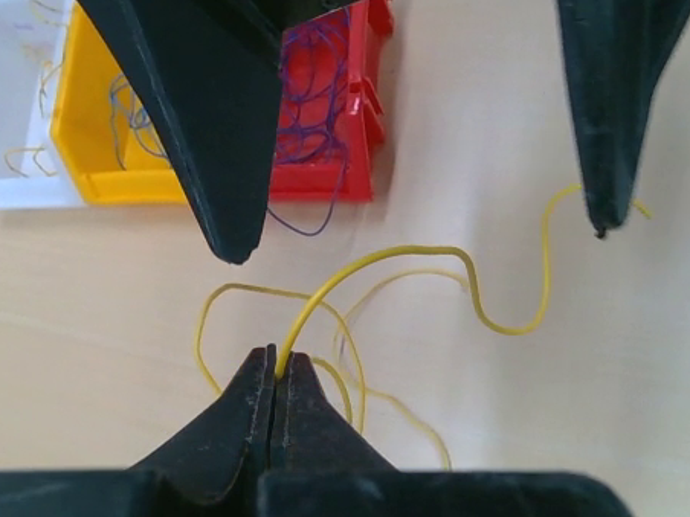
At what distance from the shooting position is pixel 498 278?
1.324 feet

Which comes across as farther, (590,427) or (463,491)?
(590,427)

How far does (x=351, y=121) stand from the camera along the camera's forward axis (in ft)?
1.238

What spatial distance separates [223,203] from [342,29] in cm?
36.0

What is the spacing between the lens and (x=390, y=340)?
414 mm

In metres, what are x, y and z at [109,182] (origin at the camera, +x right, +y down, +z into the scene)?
(-0.185, -0.060, 0.460)

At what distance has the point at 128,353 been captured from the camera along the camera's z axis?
47.2 cm

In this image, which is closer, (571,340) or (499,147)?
(571,340)

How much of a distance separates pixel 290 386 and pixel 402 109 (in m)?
0.368

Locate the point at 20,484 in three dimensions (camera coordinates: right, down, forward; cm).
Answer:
(-1.8, 1.3, 3.2)

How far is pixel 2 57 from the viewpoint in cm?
52.4

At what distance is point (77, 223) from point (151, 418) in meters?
0.190

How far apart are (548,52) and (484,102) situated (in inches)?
2.11

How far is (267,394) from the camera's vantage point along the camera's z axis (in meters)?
0.108

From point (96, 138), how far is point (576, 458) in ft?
1.372

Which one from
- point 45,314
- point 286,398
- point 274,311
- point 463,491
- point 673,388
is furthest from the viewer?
point 45,314

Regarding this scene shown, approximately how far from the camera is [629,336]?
1.225 feet

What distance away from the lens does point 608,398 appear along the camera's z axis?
14.50 inches

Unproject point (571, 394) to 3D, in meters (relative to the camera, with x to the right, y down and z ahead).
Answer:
(0.140, 0.085, 0.374)

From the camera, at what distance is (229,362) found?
444 mm

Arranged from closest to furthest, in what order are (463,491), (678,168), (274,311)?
(463,491), (678,168), (274,311)

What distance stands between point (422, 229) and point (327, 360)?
114mm

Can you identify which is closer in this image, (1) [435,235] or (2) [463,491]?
(2) [463,491]
